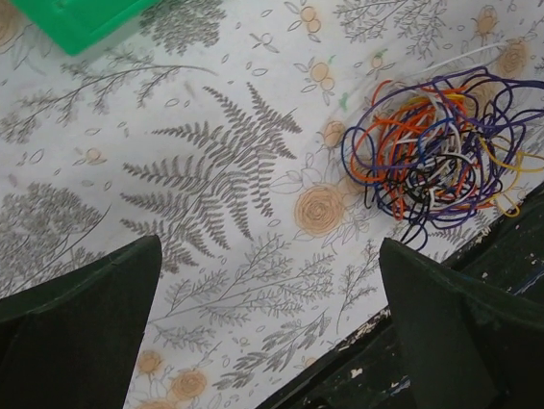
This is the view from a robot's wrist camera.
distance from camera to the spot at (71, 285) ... 93 mm
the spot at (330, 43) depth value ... 250 mm
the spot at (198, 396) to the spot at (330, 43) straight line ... 289 mm
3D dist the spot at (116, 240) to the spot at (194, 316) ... 82 mm
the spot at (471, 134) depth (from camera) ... 252 mm
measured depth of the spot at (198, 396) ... 308 mm
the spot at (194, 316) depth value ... 286 mm
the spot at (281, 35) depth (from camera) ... 241 mm
